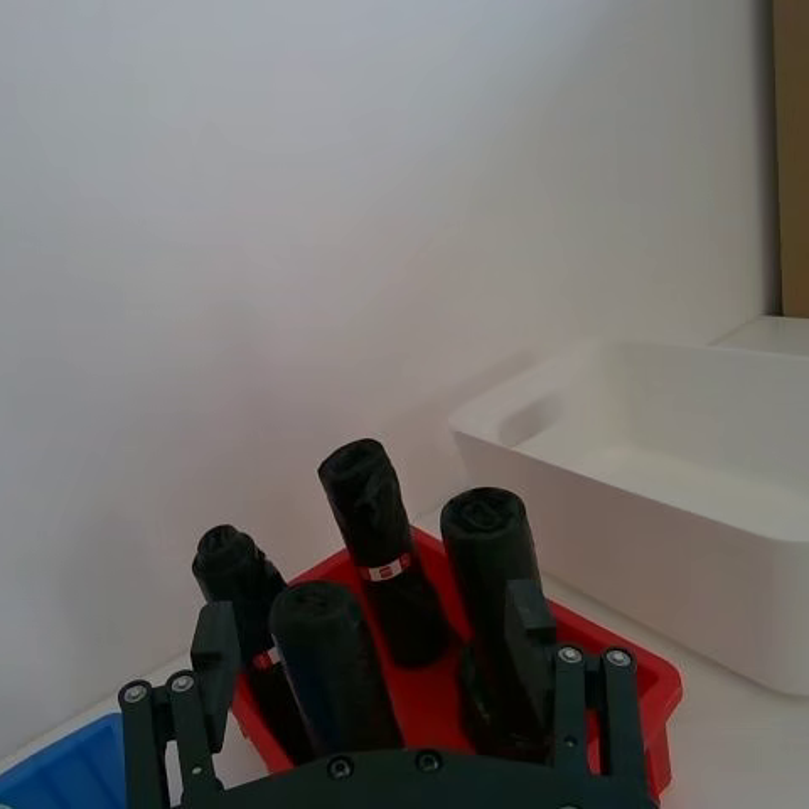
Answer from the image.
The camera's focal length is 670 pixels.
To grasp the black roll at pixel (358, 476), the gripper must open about 0.038 m.
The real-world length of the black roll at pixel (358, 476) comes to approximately 0.158 m.
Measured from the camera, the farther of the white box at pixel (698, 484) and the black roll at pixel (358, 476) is the white box.
